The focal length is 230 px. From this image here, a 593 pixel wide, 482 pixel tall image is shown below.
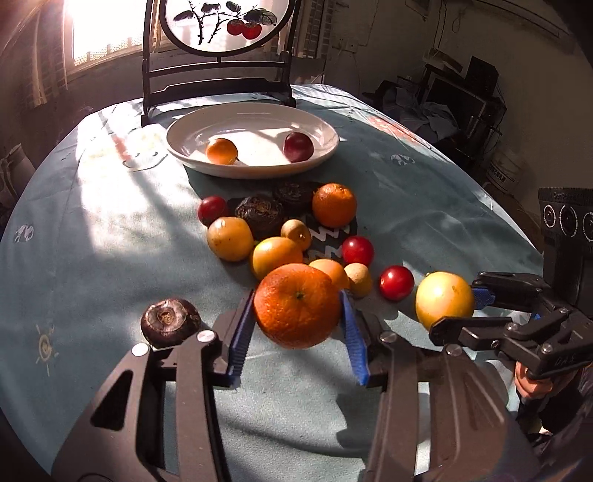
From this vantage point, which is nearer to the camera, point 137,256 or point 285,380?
point 285,380

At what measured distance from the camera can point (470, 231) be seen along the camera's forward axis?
10.19 inches

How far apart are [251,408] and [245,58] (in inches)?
48.55

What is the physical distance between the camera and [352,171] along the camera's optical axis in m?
0.313

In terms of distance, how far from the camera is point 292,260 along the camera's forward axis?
16.0 centimetres

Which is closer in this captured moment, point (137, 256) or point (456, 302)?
point (456, 302)

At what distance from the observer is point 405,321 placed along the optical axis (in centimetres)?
16.6

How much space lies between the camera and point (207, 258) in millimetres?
180

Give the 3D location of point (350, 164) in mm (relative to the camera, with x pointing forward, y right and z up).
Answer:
(324, 80, 106)

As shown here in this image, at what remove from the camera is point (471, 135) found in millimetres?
963

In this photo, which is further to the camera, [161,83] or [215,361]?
[161,83]

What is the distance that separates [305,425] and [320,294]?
0.302 ft

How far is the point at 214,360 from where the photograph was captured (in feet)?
0.218

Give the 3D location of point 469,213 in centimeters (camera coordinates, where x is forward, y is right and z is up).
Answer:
(28.8, 27.8, 3.6)

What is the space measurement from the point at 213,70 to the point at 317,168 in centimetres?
96.0

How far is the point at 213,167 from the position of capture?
21.5 centimetres

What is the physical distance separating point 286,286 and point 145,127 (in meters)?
0.428
